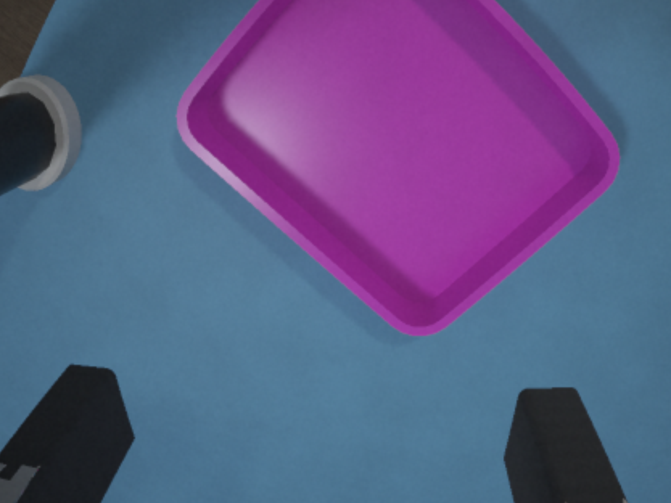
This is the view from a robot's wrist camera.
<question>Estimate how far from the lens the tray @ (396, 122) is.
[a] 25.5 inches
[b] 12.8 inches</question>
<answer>[b] 12.8 inches</answer>
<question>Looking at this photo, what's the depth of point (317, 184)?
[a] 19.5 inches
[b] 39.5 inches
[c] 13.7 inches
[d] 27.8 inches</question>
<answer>[c] 13.7 inches</answer>
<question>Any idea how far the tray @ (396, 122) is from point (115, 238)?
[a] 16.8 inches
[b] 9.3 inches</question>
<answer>[b] 9.3 inches</answer>
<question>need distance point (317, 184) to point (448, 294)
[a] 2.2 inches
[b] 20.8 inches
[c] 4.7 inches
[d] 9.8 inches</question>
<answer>[c] 4.7 inches</answer>
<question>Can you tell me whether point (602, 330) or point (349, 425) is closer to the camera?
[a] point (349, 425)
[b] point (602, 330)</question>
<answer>[b] point (602, 330)</answer>
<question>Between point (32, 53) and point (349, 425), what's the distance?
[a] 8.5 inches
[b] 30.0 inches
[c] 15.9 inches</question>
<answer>[c] 15.9 inches</answer>
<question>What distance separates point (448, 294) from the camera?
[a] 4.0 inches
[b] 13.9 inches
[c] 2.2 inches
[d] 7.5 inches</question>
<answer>[b] 13.9 inches</answer>
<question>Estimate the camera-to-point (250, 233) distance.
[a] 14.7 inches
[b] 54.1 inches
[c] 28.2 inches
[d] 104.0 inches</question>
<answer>[a] 14.7 inches</answer>
